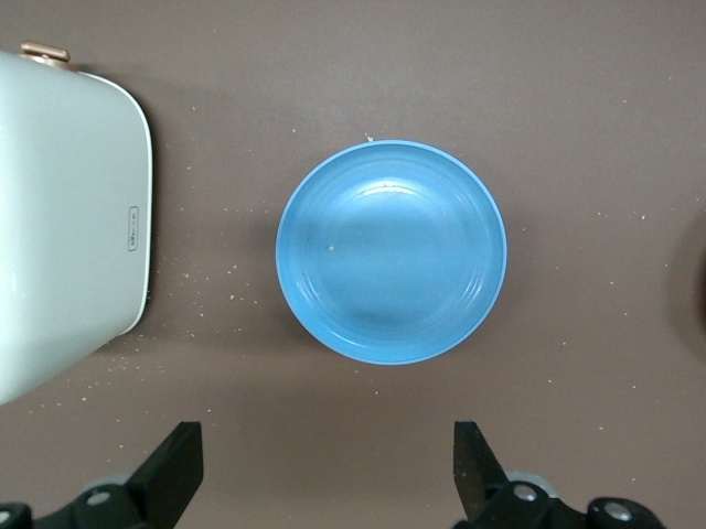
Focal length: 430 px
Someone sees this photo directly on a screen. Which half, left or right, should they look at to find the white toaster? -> Left
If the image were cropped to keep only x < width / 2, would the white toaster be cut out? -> No
